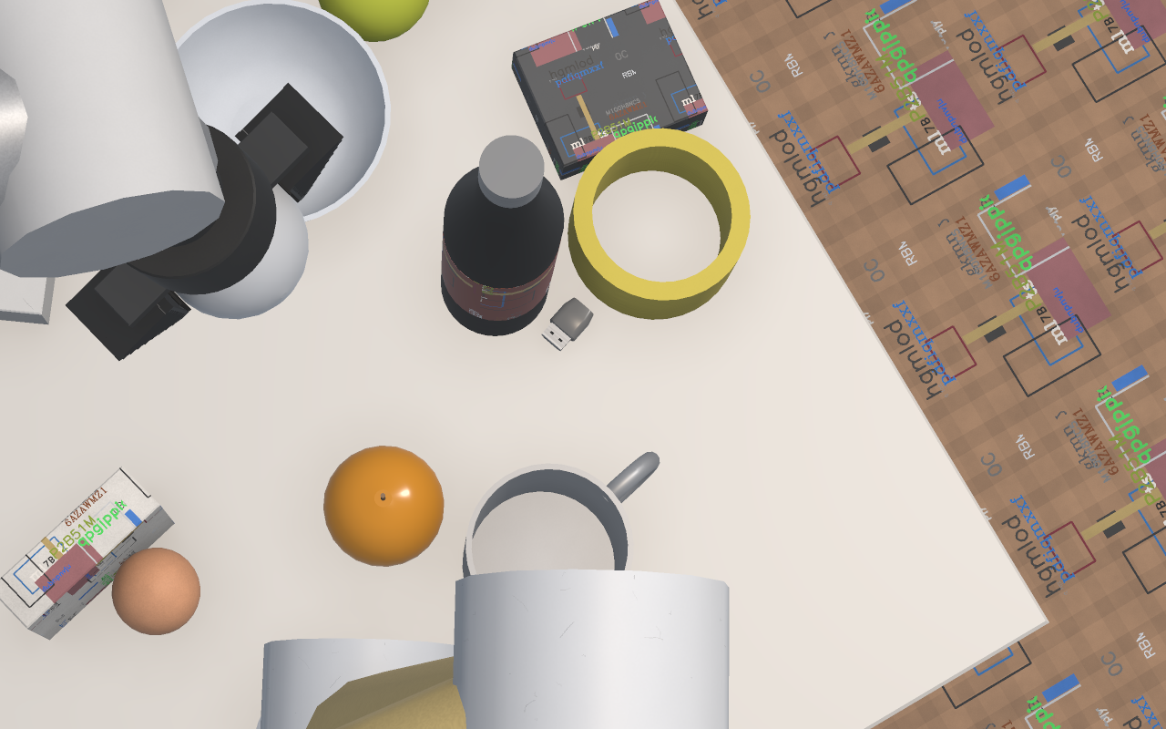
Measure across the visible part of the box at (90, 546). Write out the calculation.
Actual size ≈ 8.9 cm
Edges: (16, 616), (148, 493)
Size in the image = √((148 - 16)² + (616 - 493)²) = 180 px
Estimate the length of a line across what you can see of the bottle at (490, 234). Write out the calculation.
Actual size ≈ 5.8 cm
Edges: (442, 232), (560, 238)
Size in the image = √((560 - 442)² + (238 - 232)²) = 118 px
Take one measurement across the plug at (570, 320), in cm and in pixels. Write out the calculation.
Actual size ≈ 2.8 cm
Edges: (550, 343), (584, 305)
Size in the image = √((584 - 550)² + (343 - 305)²) = 51 px
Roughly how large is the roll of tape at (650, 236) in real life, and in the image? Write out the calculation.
Actual size ≈ 10.4 cm
Edges: (614, 309), (699, 138)
Size in the image = √((699 - 614)² + (309 - 138)²) = 191 px
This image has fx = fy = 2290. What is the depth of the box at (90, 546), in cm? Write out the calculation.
Distance = focal length · actual size / size in the image = 2290 · 8.9 / 180 = 113.2 cm
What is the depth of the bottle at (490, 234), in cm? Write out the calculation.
Distance = focal length · actual size / size in the image = 2290 · 5.8 / 118 = 112.6 cm
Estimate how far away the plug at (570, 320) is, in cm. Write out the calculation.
Distance = focal length · actual size / size in the image = 2290 · 2.8 / 51 = 125.7 cm
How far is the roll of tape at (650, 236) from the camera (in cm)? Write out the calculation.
Distance = focal length · actual size / size in the image = 2290 · 10.4 / 191 = 124.7 cm
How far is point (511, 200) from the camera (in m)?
1.048
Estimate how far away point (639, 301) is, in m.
1.237
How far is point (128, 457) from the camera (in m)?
1.239
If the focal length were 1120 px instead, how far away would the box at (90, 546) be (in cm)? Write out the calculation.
Distance = focal length · actual size / size in the image = 1120 · 8.9 / 180 = 55.4 cm
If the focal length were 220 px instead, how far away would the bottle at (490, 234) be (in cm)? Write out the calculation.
Distance = focal length · actual size / size in the image = 220 · 5.8 / 118 = 10.8 cm
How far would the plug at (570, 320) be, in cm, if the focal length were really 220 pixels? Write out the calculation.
Distance = focal length · actual size / size in the image = 220 · 2.8 / 51 = 12.1 cm
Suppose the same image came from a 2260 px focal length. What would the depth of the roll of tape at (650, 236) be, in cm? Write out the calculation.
Distance = focal length · actual size / size in the image = 2260 · 10.4 / 191 = 123.1 cm
